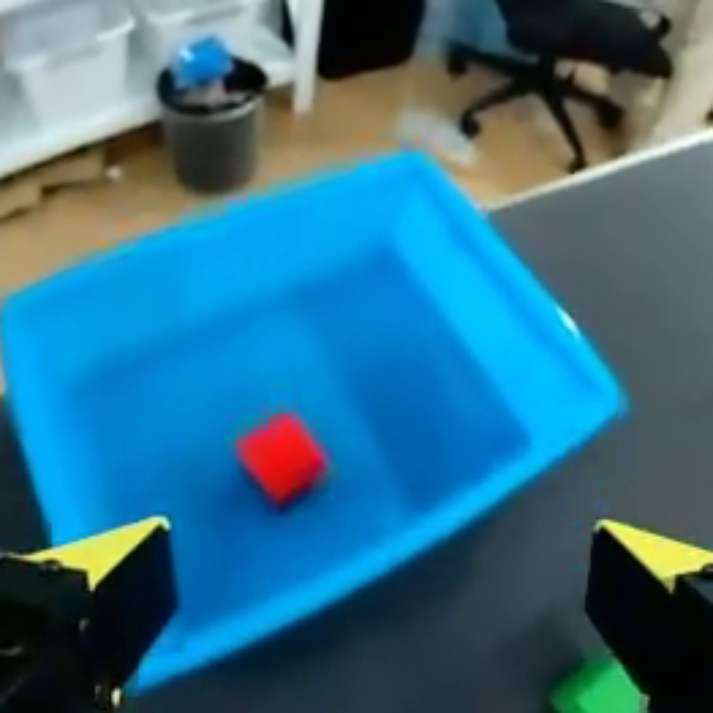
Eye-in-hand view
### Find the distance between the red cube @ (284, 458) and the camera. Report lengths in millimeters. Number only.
237

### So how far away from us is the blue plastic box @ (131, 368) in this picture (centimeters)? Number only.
27.4

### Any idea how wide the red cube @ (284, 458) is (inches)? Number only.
1.3

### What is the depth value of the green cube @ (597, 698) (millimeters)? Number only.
199

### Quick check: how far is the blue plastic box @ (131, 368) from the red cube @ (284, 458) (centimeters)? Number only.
10.0

